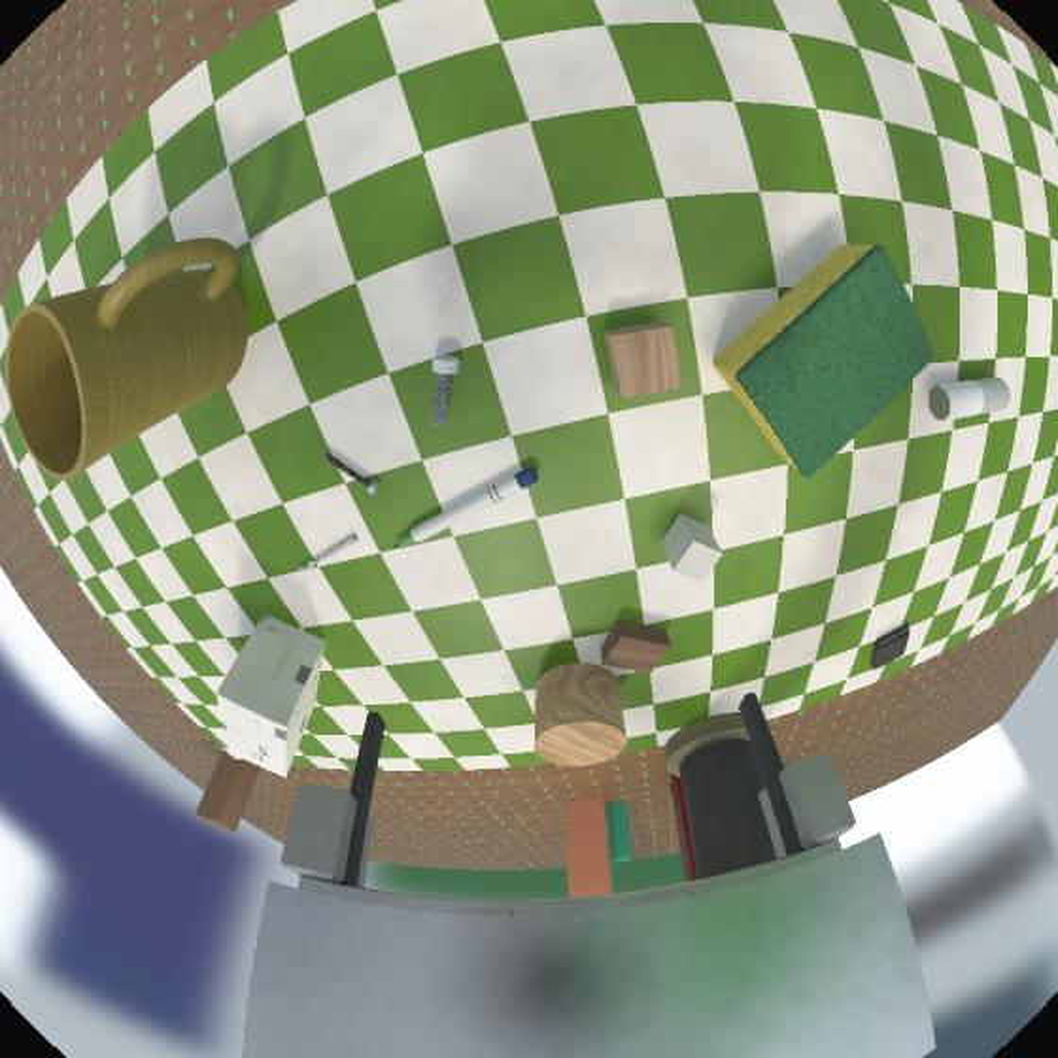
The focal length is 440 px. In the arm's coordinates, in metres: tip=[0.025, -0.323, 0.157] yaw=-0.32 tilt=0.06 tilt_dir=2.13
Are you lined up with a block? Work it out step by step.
Block: at (690, 548)
Going straight down, the gripper lands at: (557, 511)
Offset right in the image ~ 0.064 m
Offset up in the image ~ -0.005 m
Image right, in the arm's axes = (cos(yaw), sin(yaw)) = (cos(-0.32), sin(-0.32)) = (0.949, -0.315)
Image up, in the arm's axes = (-sin(yaw), cos(yaw)) = (0.315, 0.949)
Move = offset right * image right + offset up * image up = 0.064 * (0.949, -0.315) + (-0.005) * (0.315, 0.949) = (0.059, -0.025) m
Target = tip + move = (0.025, -0.323) + (0.059, -0.025) = (0.084, -0.348) m
Length of the move = sqrt(0.059**2 + (-0.025)**2) = 0.064 m
Lined up (within 0.02 m)? 0.064 >= 0.02, so no
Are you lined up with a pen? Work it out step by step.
Pen: at (471, 507)
Going straight down, the gripper lands at: (557, 511)
Offset right in the image ~ -0.041 m
Offset up in the image ~ 0.007 m
Image right, in the arm's axes = (cos(yaw), sin(yaw)) = (cos(-0.32), sin(-0.32)) = (0.949, -0.315)
Image up, in the arm's axes = (-sin(yaw), cos(yaw)) = (0.315, 0.949)
Move = offset right * image right + offset up * image up = -0.041 * (0.949, -0.315) + 0.007 * (0.315, 0.949) = (-0.037, 0.020) m
Target = tip + move = (0.025, -0.323) + (-0.037, 0.020) = (-0.012, -0.303) m
Length of the move = sqrt((-0.037)**2 + 0.020**2) = 0.042 m
Lined up (within 0.02 m)? 0.042 >= 0.02, so no
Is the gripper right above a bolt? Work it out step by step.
Bolt: at (443, 384)
Going straight down, the gripper lands at: (557, 511)
Offset right in the image ~ -0.049 m
Offset up in the image ~ 0.069 m
Image right, in the arm's axes = (cos(yaw), sin(yaw)) = (cos(-0.32), sin(-0.32)) = (0.949, -0.315)
Image up, in the arm's axes = (-sin(yaw), cos(yaw)) = (0.315, 0.949)
Move = offset right * image right + offset up * image up = -0.049 * (0.949, -0.315) + 0.069 * (0.315, 0.949) = (-0.025, 0.081) m
Target = tip + move = (0.025, -0.323) + (-0.025, 0.081) = (0.000, -0.242) m
Length of the move = sqrt((-0.025)**2 + 0.081**2) = 0.085 m
Lined up (within 0.02 m)? 0.085 >= 0.02, so no
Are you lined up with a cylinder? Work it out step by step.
Cylinder: at (579, 715)
Going straight down, the gripper lands at: (557, 511)
Offset right in the image ~ 0.015 m
Offset up in the image ~ -0.115 m
Image right, in the arm's axes = (cos(yaw), sin(yaw)) = (cos(-0.32), sin(-0.32)) = (0.949, -0.315)
Image up, in the arm's axes = (-sin(yaw), cos(yaw)) = (0.315, 0.949)
Move = offset right * image right + offset up * image up = 0.015 * (0.949, -0.315) + (-0.115) * (0.315, 0.949) = (-0.022, -0.114) m
Target = tip + move = (0.025, -0.323) + (-0.022, -0.114) = (0.003, -0.437) m
Length of the move = sqrt((-0.022)**2 + (-0.114)**2) = 0.116 m
Lined up (within 0.02 m)? 0.116 >= 0.02, so no
